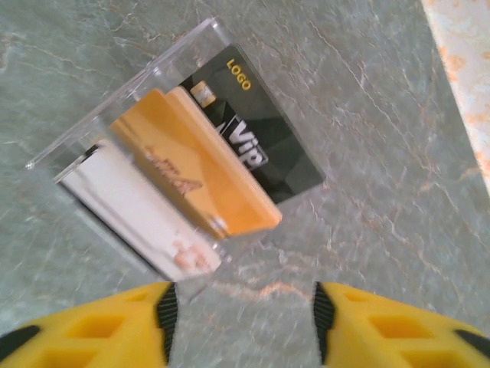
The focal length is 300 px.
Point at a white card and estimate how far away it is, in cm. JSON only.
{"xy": [138, 207], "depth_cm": 15.0}
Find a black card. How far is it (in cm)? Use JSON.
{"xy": [264, 146], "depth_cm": 15.7}
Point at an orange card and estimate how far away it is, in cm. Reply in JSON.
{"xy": [191, 165], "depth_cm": 14.9}
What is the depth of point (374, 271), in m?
0.290
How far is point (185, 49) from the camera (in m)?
0.170
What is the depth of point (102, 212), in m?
0.158
